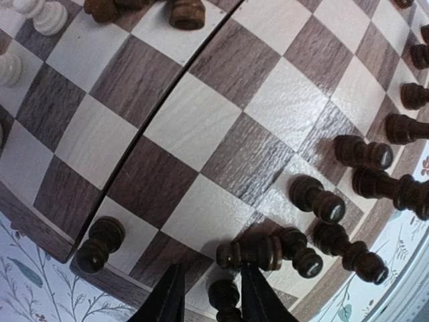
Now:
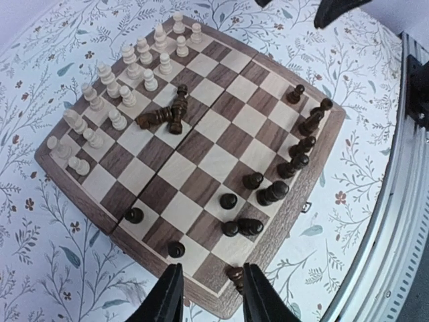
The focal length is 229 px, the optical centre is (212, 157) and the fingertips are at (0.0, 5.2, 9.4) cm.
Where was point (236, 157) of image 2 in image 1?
[324, 92]
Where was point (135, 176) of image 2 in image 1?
[92, 143]
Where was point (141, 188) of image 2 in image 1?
[108, 170]
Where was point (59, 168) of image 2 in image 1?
out of view
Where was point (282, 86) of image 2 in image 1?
out of view
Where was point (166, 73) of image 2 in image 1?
out of view
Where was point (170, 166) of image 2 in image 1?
[176, 111]
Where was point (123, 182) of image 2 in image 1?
[66, 159]
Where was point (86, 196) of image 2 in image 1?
[8, 193]
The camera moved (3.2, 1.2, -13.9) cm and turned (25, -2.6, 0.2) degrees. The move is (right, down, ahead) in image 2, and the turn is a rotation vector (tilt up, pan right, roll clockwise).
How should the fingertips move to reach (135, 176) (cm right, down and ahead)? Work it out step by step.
Same point in image 1: (92, 143)
Lens distortion: large, but it mostly cancels out here
Corrected for the turn = (92, 143) rotated by (-25, 2.6, -0.2) degrees = (97, 247)
Shift in y = 247 - 176 = 71 px
Pixels from centre = 247 - 157 = 90 px
Depth = (focal length * move down - pixels from centre * move ahead) / shift = (229 * 1.2 - 90 * (-13.9)) / 71 = (274.8 - (-1251)) / 71 = 1525.8 / 71 = 21.5 cm
Right of the camera ≈ -7.5 cm
Down from the camera ≈ 1.9 cm
Offset = (right, down, depth) - fingertips = (-7.5, 1.9, 21.5) - (0.0, 5.2, 9.4) = (-7.5, -3.3, 12.1) cm
Between the fingers? no
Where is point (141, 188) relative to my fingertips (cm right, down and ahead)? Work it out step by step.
Same point in image 1: (108, 170)
Lens distortion: small
Corrected for the turn = (108, 170) rotated by (-25, 2.6, -0.2) degrees = (108, 279)
Shift in y = 279 - 188 = 91 px
Pixels from centre = 279 - 157 = 122 px
Depth = (focal length * move down - pixels from centre * move ahead) / shift = (229 * 1.2 - 122 * (-13.9)) / 91 = (274.8 - (-1695.8)) / 91 = 1970.6 / 91 = 21.7 cm
Right of the camera ≈ -7.1 cm
Down from the camera ≈ 3.0 cm
Offset = (right, down, depth) - fingertips = (-7.1, 3.0, 21.7) - (0.0, 5.2, 9.4) = (-7.1, -2.2, 12.3) cm
Between the fingers? no
